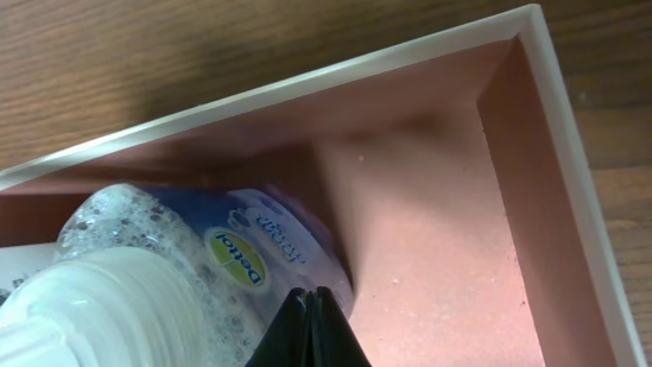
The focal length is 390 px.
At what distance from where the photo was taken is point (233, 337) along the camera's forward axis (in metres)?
0.11

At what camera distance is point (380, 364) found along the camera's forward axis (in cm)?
18.0

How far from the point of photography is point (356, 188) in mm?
183

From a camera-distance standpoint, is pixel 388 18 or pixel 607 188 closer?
pixel 607 188

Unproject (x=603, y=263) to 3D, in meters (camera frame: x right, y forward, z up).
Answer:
(0.061, 0.087, -0.018)

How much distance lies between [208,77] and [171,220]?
11.9 centimetres

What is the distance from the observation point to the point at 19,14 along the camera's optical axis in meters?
0.24

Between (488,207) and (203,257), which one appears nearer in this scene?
(203,257)

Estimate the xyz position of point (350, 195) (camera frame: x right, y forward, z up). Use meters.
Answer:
(0.012, 0.183, -0.006)

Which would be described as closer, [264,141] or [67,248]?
[67,248]

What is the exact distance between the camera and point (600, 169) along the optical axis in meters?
0.16

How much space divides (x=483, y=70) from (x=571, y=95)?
6.9 cm

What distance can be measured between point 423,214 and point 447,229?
12mm

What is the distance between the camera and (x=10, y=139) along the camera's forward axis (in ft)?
0.77

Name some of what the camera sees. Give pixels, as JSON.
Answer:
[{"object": "clear Dettol bottle", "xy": [169, 251]}]

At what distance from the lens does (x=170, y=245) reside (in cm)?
10.5

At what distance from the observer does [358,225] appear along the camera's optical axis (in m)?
0.18

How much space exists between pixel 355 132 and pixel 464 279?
0.08 metres
